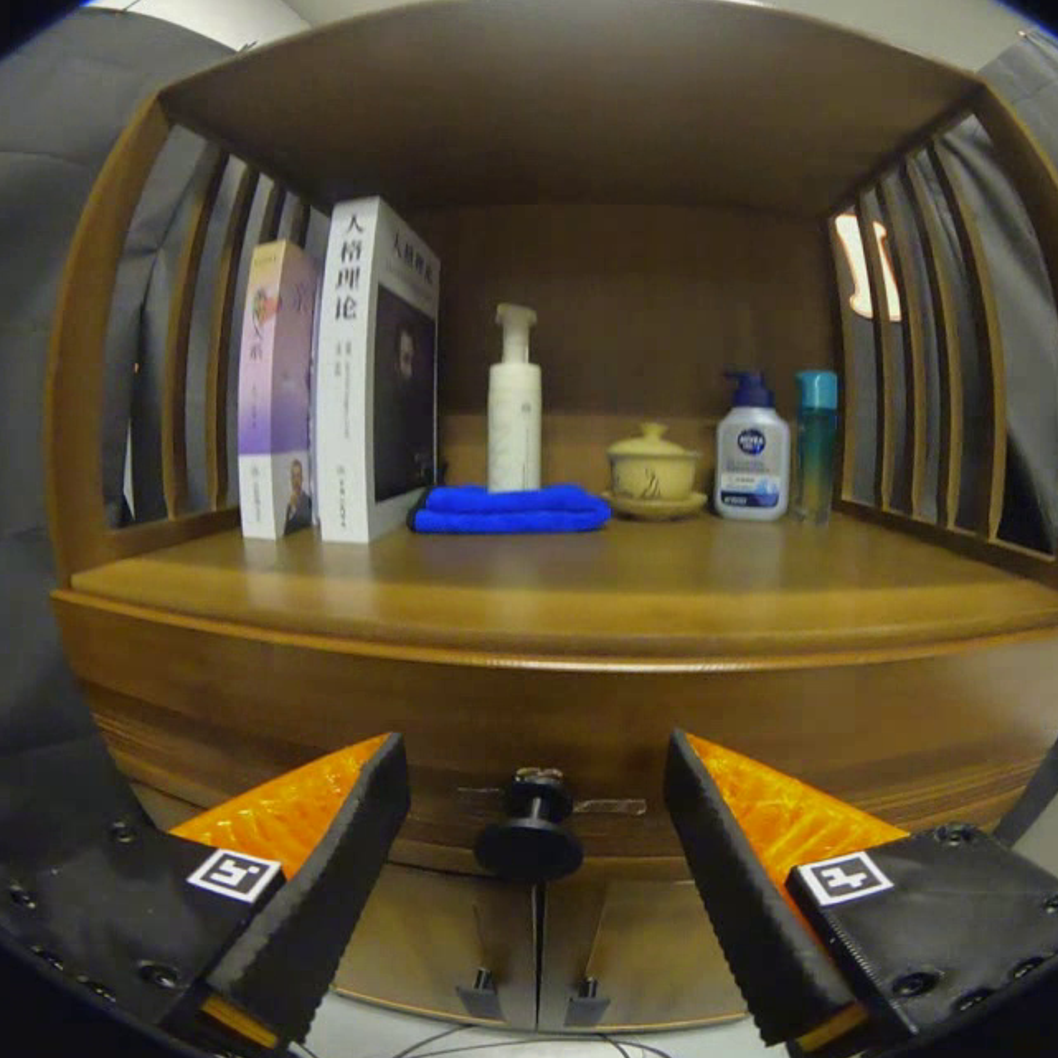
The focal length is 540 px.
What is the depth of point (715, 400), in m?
0.495
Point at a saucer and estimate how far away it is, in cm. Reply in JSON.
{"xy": [659, 510], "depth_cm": 40.6}
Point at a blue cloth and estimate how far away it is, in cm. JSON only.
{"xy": [461, 510], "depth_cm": 36.2}
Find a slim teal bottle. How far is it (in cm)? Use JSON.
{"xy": [821, 382], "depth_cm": 38.2}
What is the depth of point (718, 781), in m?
0.115
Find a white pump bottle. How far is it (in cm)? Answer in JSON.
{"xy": [512, 378], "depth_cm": 40.6}
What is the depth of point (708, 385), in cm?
49.4
